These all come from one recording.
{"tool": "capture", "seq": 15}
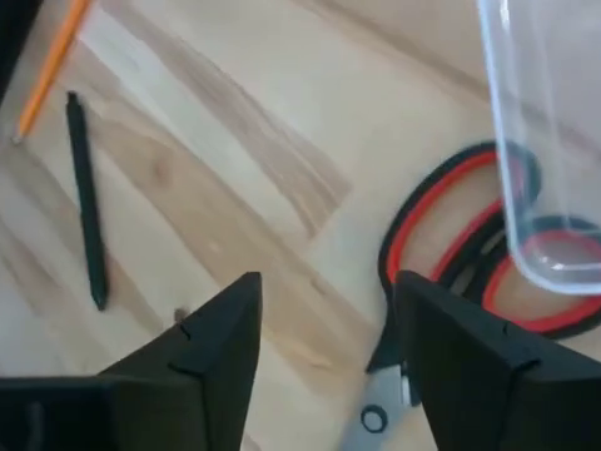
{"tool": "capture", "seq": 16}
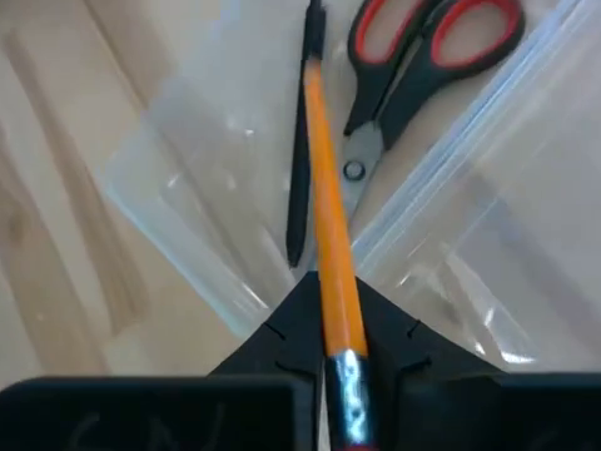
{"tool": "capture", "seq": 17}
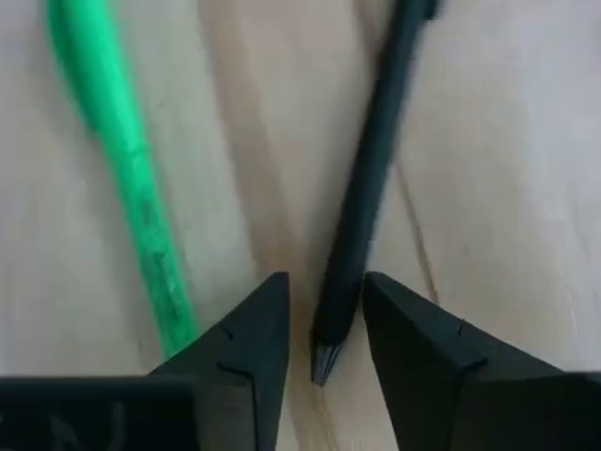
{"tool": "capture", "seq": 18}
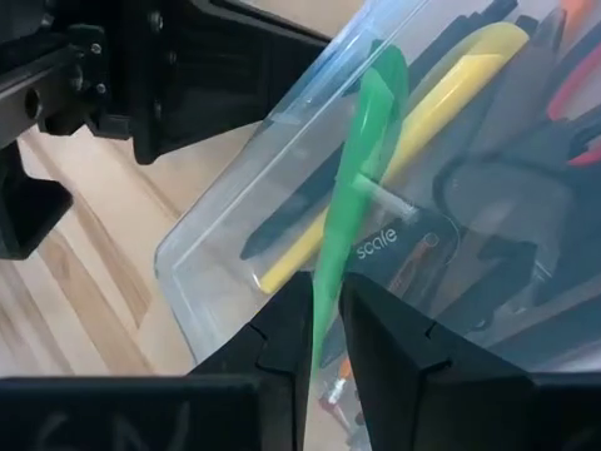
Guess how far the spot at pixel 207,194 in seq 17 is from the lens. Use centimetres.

10.8 cm

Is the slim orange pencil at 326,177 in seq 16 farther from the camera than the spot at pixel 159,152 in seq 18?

no

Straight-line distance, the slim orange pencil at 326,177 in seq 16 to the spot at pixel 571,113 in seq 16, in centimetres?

13.7 cm

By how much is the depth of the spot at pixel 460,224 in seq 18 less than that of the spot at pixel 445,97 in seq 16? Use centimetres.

5.4 cm

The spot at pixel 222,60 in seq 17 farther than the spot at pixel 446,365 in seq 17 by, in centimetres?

4.6 cm

